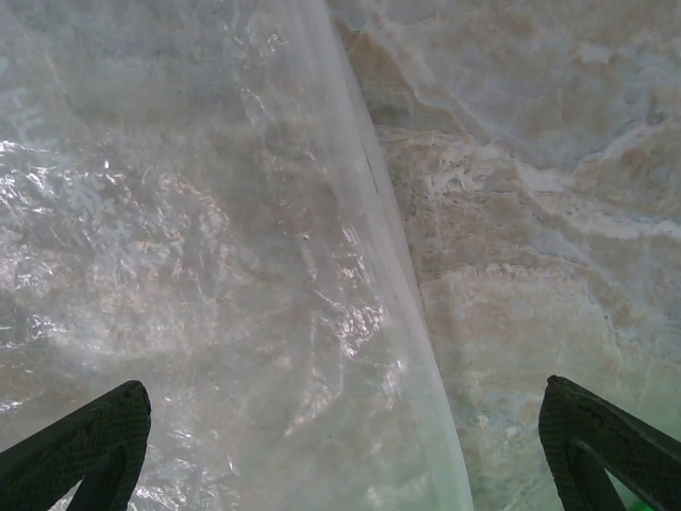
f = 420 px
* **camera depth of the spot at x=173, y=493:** 17cm
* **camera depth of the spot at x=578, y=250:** 15cm
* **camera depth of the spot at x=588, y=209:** 14cm
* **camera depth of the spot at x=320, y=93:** 12cm
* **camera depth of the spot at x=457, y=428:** 17cm
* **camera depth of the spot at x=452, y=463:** 18cm
